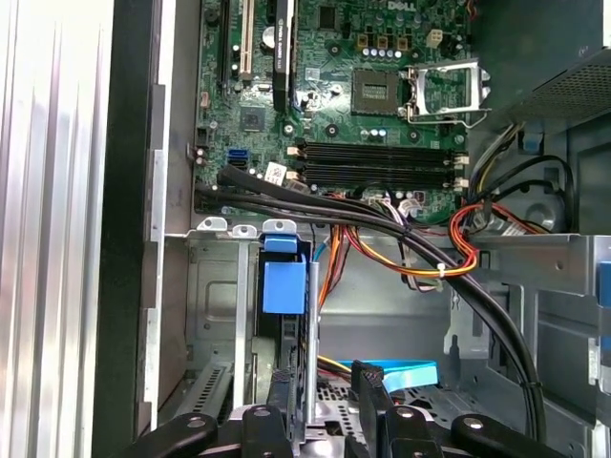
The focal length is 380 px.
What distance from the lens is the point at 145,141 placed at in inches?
6.89

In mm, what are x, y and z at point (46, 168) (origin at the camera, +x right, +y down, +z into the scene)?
(-235, -59, 338)

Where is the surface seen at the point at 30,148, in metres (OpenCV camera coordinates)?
(-0.249, -0.077, 0.337)

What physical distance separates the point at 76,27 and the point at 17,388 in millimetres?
332

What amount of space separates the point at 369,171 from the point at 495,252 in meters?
0.123

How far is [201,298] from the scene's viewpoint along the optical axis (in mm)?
340

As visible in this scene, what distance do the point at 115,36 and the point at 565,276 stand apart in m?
0.273

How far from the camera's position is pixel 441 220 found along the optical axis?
0.344m

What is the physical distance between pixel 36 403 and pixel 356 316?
299 millimetres

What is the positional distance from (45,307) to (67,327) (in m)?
0.027

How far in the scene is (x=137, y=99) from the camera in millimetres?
175

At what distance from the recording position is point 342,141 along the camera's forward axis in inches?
13.37

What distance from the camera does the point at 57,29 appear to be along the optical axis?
341mm

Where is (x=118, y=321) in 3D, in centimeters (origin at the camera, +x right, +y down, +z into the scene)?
(-8.5, 4.0, 17.1)

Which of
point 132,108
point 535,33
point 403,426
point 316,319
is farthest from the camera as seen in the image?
point 535,33

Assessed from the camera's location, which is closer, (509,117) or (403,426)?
(403,426)

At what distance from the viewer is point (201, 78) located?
1.095 feet

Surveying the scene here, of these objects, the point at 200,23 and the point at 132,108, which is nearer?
the point at 132,108

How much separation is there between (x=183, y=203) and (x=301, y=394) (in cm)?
17.9

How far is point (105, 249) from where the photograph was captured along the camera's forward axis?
17.2cm

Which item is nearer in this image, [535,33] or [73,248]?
[535,33]

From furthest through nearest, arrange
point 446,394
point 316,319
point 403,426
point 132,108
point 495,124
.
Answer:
point 495,124
point 446,394
point 316,319
point 132,108
point 403,426

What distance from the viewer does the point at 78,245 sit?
33.8 centimetres
